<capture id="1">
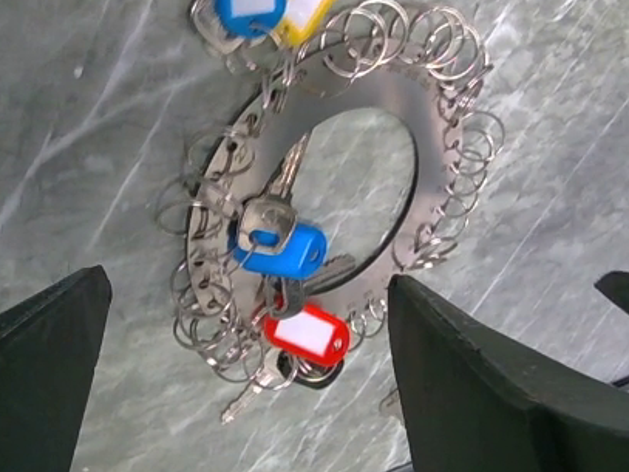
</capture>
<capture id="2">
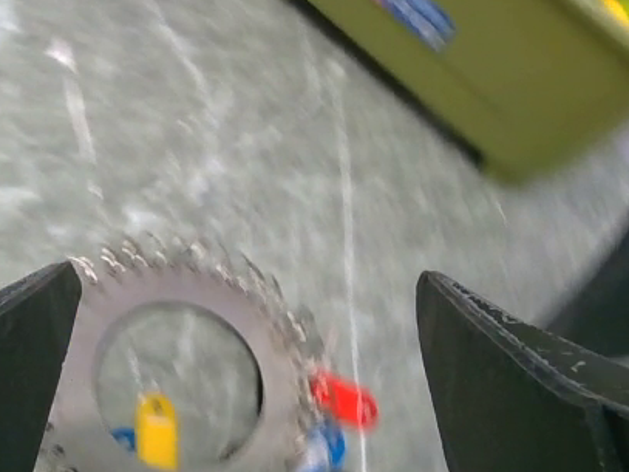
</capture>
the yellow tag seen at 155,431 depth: 0.28 metres
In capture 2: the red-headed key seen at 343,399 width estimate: 0.02 metres
